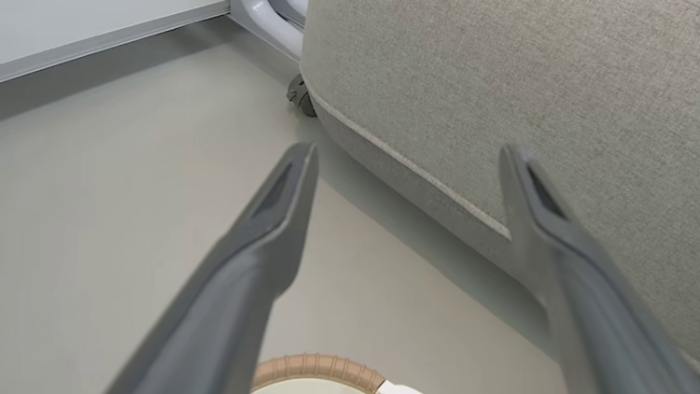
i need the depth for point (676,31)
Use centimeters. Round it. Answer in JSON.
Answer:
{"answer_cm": 24}
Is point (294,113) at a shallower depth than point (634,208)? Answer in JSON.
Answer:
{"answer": false}
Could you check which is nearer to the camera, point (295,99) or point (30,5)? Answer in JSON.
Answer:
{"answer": "point (30,5)"}
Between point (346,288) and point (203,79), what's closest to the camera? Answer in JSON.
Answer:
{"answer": "point (346,288)"}
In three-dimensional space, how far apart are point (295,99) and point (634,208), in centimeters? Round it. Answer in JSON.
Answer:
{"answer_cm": 42}
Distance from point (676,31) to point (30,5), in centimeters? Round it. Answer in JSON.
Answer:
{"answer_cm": 55}
